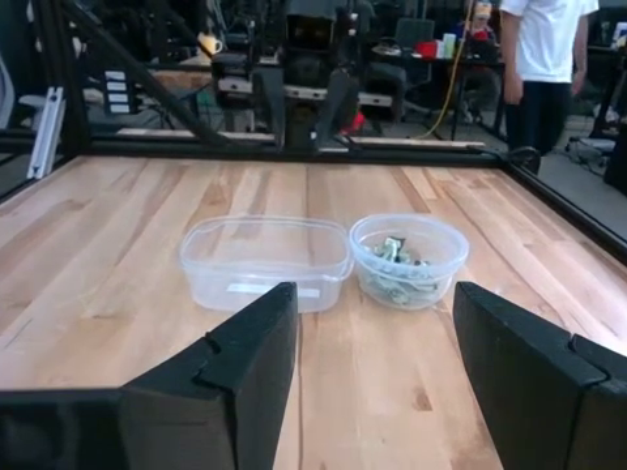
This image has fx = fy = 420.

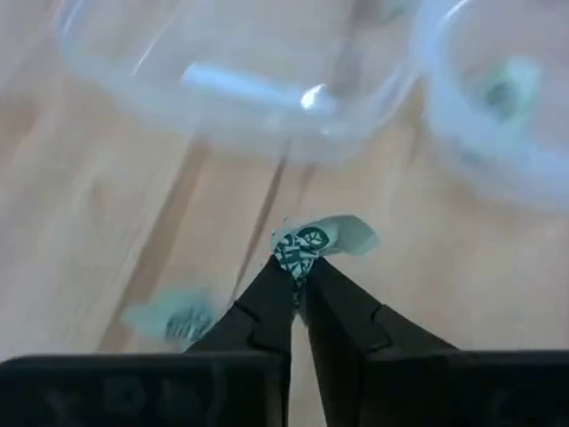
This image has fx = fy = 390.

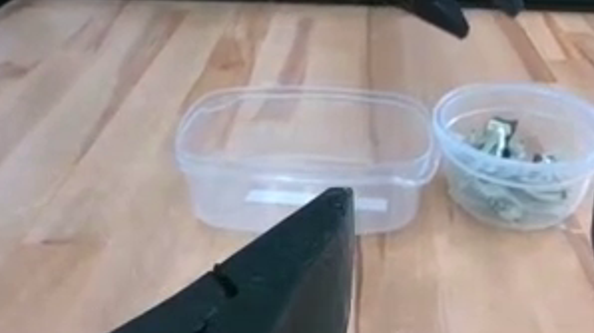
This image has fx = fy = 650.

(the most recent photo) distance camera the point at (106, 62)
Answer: Roughly 577 millimetres from the viewpoint.
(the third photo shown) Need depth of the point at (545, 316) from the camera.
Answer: About 301 millimetres from the camera.
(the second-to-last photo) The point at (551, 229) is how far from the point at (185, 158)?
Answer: Looks like 153 millimetres.
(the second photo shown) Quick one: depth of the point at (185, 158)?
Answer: It's about 177 millimetres away.
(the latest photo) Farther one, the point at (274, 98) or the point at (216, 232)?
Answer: That would be the point at (274, 98).
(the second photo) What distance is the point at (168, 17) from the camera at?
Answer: 214 millimetres, roughly.
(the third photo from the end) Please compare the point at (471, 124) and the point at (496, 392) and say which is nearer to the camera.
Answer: The point at (496, 392).
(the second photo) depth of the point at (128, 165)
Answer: Estimated at 179 millimetres.
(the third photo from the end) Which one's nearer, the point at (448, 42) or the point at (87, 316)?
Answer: The point at (87, 316), it seems.
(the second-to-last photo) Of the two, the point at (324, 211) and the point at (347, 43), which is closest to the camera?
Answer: That's the point at (324, 211).
